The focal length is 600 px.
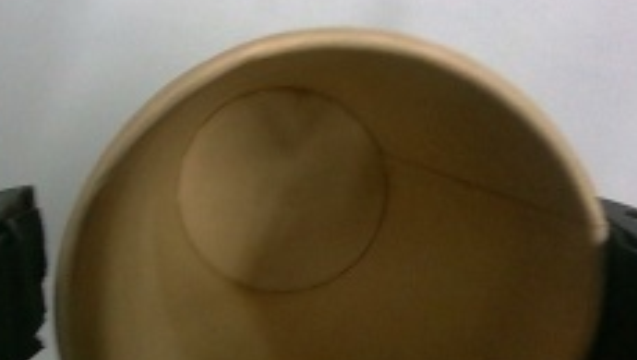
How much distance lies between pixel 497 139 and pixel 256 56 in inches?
1.32

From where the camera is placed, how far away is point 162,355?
0.095m

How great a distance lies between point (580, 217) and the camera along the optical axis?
0.254 ft

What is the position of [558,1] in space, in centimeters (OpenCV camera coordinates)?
(5.8, -4.4, 15.9)

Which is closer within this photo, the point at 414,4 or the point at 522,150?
the point at 522,150

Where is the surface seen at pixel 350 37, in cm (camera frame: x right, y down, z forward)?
(0.3, -1.5, 6.4)

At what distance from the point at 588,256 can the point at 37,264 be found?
2.99 inches

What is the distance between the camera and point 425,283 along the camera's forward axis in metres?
0.115

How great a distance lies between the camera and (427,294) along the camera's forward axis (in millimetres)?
111

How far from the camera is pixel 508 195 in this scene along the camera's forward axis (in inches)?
3.60

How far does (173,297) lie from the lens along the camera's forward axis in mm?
114

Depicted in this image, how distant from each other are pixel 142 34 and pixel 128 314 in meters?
0.081

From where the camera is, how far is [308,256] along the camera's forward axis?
15.8 cm

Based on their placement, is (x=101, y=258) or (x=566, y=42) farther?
(x=566, y=42)

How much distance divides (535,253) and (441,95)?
2.8cm

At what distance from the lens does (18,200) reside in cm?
8.3

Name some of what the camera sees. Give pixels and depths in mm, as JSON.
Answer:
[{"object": "empty cup", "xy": [314, 283], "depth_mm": 157}]

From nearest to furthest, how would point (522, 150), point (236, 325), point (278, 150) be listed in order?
point (522, 150), point (236, 325), point (278, 150)
